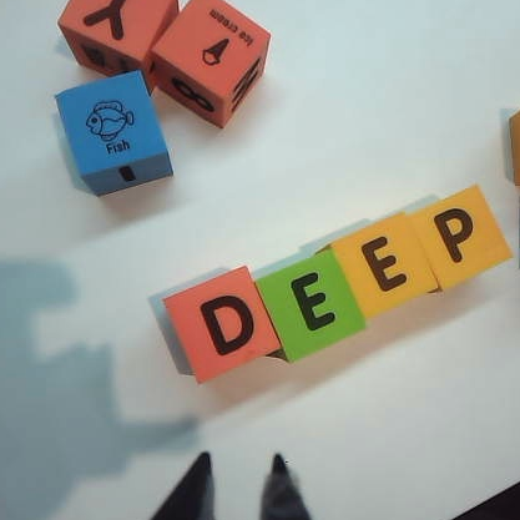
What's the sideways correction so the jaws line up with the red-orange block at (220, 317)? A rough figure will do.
3 cm left.
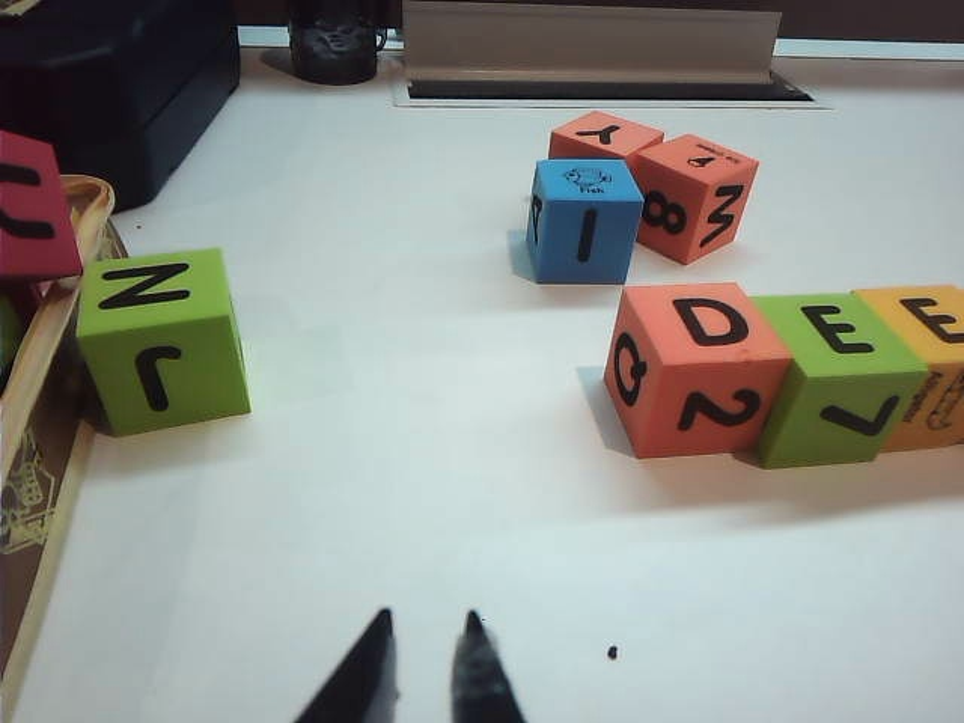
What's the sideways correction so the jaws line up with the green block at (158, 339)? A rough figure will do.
11 cm left.
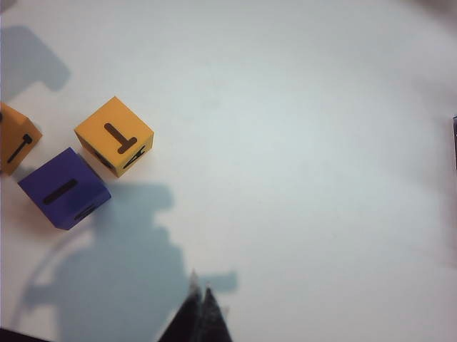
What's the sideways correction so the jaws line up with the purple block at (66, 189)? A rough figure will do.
14 cm left.
